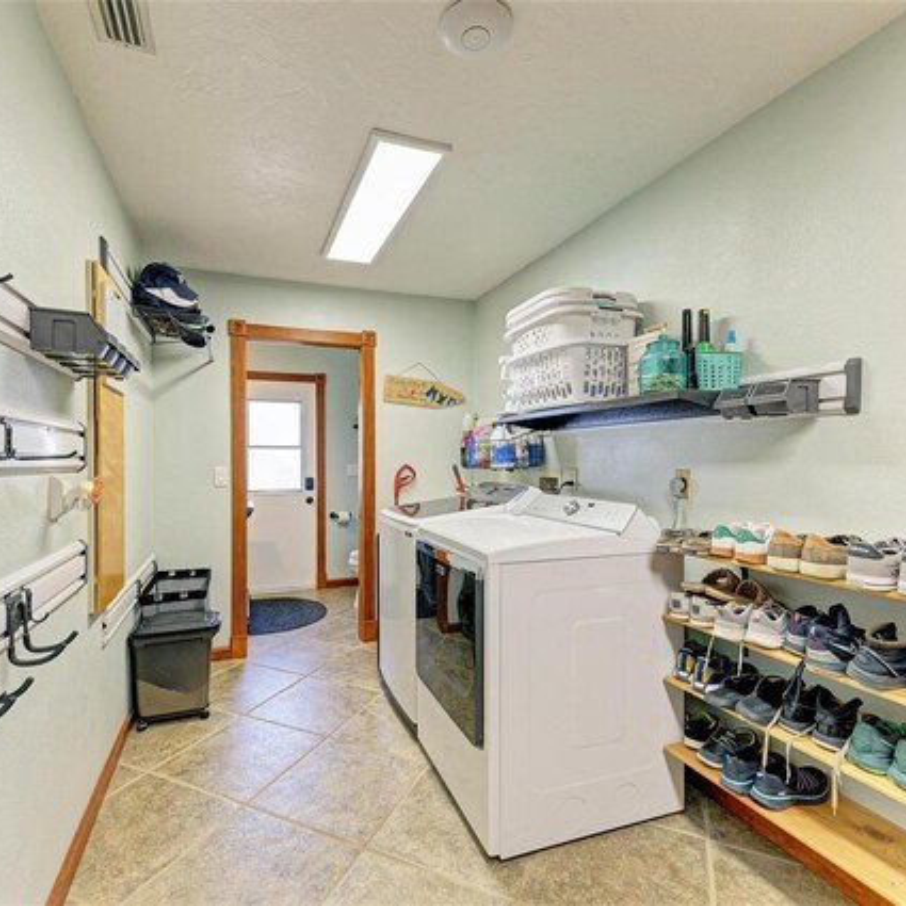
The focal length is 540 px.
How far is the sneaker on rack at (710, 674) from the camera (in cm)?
181.7
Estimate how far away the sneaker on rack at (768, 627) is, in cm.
161.8
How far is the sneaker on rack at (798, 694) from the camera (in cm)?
160.1
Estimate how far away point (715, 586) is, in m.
1.84
